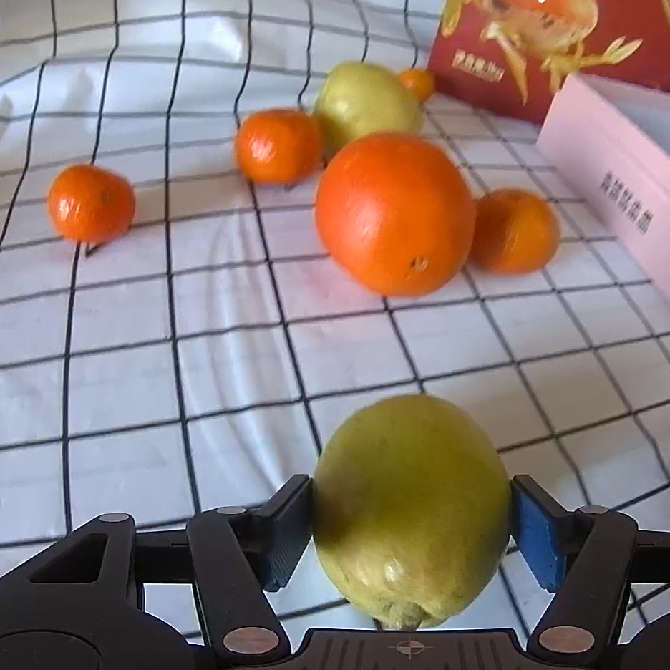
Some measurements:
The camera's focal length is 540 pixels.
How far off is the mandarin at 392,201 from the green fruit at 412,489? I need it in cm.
About 11.7cm
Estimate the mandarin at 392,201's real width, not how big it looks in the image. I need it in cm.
About 6.8cm
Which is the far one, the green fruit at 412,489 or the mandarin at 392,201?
The mandarin
